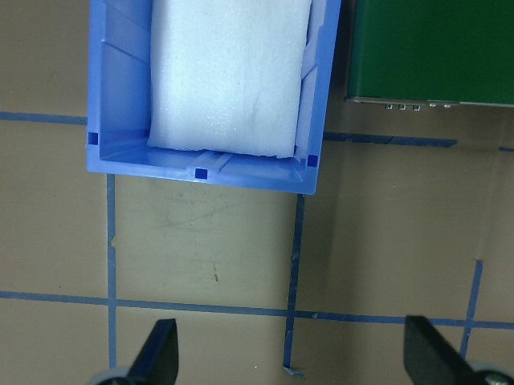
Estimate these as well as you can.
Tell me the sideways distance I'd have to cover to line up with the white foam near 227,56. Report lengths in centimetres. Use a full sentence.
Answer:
With respect to the gripper tips, the lateral displacement of the white foam near 227,56 is 4.9 centimetres left.
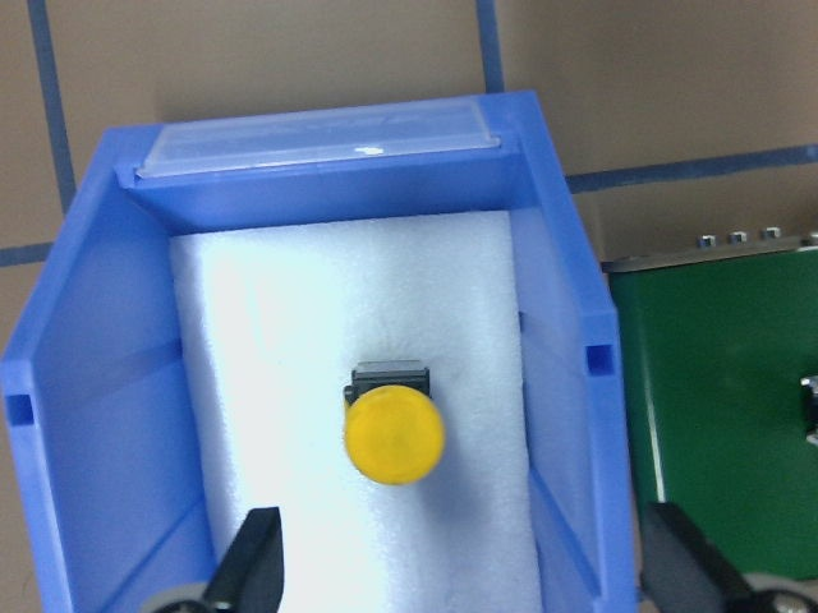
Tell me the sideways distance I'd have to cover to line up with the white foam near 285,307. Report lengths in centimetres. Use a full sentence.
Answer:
With respect to the gripper tips, the lateral displacement of the white foam near 285,307 is 7.7 centimetres left.
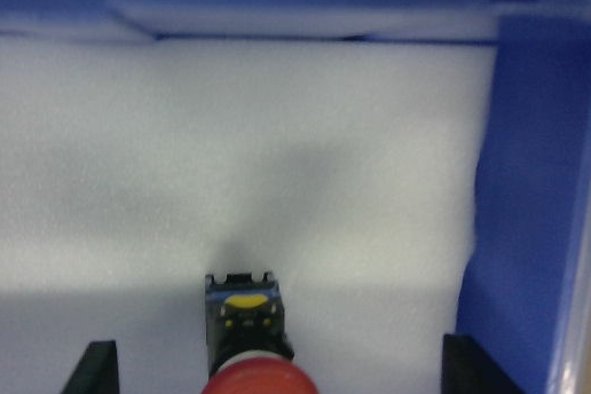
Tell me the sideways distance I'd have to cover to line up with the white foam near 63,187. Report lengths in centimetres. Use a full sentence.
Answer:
With respect to the gripper tips, the lateral displacement of the white foam near 63,187 is 8.3 centimetres left.
